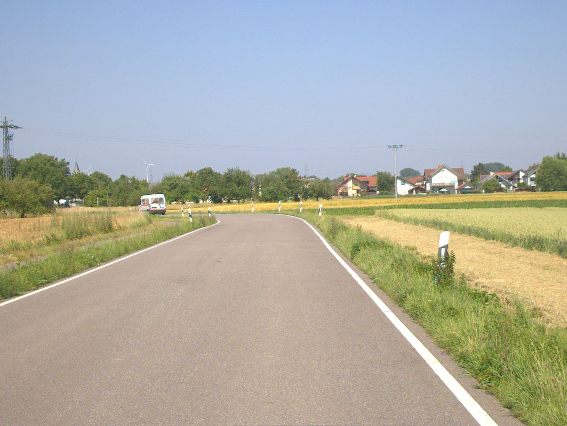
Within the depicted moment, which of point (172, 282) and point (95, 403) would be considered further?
point (172, 282)

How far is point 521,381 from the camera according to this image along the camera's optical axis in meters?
9.07

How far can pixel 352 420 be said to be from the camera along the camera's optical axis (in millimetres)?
8164

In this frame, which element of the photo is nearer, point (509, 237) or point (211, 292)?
point (211, 292)

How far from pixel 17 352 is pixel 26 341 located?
2.88 feet

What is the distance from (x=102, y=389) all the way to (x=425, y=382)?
2591 millimetres

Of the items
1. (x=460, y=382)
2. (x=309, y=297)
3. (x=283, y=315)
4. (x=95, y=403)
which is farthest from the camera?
(x=309, y=297)

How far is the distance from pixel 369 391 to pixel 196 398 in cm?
134

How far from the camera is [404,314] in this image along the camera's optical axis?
15.3m

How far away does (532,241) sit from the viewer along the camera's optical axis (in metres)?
41.0

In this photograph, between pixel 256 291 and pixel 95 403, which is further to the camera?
pixel 256 291

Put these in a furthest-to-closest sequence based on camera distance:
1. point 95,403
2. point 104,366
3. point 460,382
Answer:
point 104,366 → point 460,382 → point 95,403

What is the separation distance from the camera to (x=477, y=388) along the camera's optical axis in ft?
31.6

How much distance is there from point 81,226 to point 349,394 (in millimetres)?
45207

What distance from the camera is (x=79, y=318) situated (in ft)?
51.1

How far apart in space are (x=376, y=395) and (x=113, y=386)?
210 cm

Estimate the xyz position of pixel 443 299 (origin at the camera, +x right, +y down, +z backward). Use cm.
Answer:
(193, 103, -1466)

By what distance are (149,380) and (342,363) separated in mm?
1889

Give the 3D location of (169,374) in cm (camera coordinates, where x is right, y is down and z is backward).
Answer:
(-97, 136, -1029)

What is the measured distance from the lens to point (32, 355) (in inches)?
470

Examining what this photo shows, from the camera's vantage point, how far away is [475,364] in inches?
412

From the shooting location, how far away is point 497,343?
10.5 m

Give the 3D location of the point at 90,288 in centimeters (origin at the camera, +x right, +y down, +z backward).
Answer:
(-334, 129, -2101)
